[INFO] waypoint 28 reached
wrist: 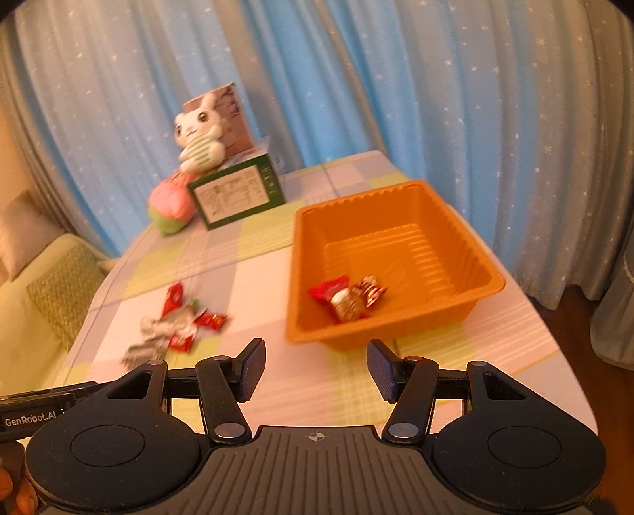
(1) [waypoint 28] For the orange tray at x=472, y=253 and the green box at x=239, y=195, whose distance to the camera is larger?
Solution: The green box
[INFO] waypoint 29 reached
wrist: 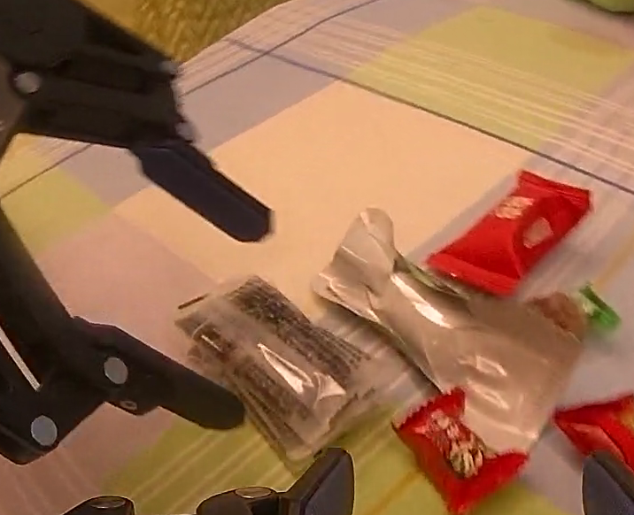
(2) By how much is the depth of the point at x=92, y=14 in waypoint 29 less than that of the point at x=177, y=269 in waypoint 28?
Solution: 37.8 cm
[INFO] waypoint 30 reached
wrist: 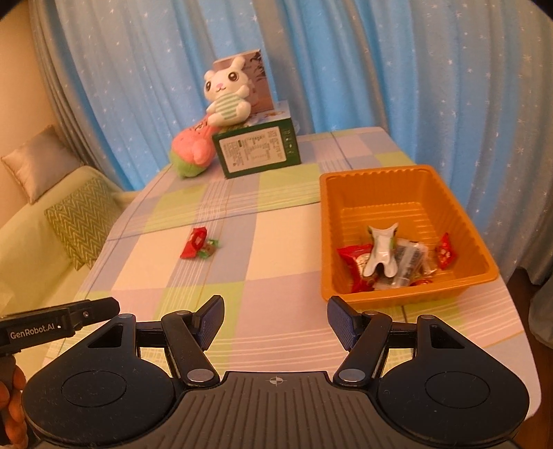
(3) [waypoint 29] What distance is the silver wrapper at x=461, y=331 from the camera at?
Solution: Around 22.6 cm
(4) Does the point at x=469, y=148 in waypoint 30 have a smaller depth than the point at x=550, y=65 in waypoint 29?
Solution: No
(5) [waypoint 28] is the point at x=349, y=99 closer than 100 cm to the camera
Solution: Yes
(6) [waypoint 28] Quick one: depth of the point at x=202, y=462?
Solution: Around 4.7 cm
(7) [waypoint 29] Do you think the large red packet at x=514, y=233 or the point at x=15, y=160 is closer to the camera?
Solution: The large red packet at x=514, y=233
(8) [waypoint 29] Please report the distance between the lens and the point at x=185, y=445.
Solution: Around 23.0 cm
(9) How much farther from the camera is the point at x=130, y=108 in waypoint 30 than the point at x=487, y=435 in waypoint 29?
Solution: 84.6 cm
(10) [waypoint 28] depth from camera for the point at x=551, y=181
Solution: Around 76.4 cm
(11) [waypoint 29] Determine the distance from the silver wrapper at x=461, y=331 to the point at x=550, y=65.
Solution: Around 27.8 cm
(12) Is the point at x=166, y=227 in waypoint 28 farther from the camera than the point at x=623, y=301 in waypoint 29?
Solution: Yes
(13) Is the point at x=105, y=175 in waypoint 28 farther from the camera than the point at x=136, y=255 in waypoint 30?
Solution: Yes
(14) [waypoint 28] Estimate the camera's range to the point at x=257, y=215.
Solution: Around 66.6 cm
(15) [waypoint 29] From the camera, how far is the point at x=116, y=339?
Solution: Around 17.1 cm
